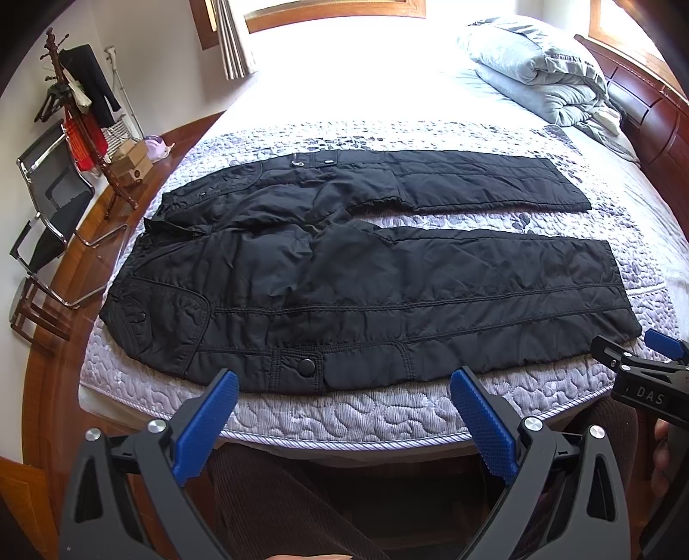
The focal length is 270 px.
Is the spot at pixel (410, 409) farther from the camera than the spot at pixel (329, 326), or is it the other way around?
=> The spot at pixel (329, 326)
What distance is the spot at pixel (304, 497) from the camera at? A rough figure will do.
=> 217 mm
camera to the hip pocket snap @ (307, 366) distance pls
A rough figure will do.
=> 250 mm
